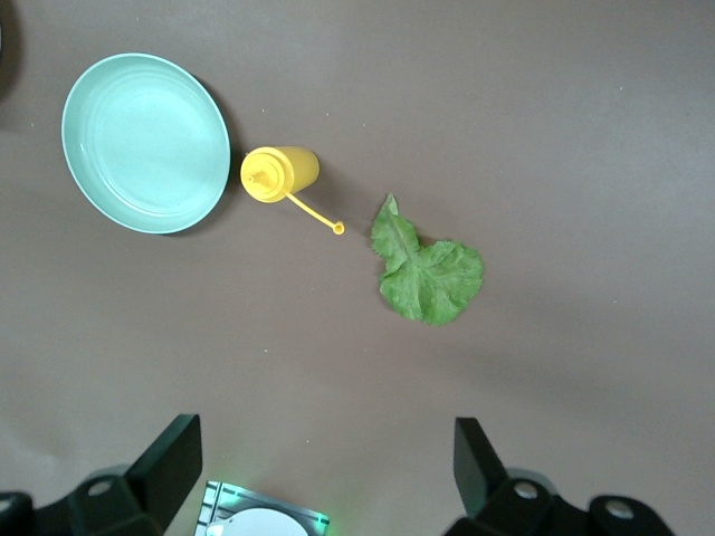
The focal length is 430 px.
Starting your eye at the yellow squeeze bottle seen at (274, 172) in the image and moving it to the green lettuce leaf, does your gaze move right or left?
(A) right (B) left
A

For the yellow squeeze bottle seen at (274, 172) and the green lettuce leaf to be equally far from the camera by moving only the yellow squeeze bottle seen at (274, 172), should the yellow squeeze bottle seen at (274, 172) go toward the camera or away from the camera?
(A) toward the camera (B) away from the camera
B

A tray lid slides in from the camera's right side. Which is hidden last: the yellow squeeze bottle seen at (274, 172) or the green lettuce leaf?
(A) the yellow squeeze bottle (B) the green lettuce leaf
A

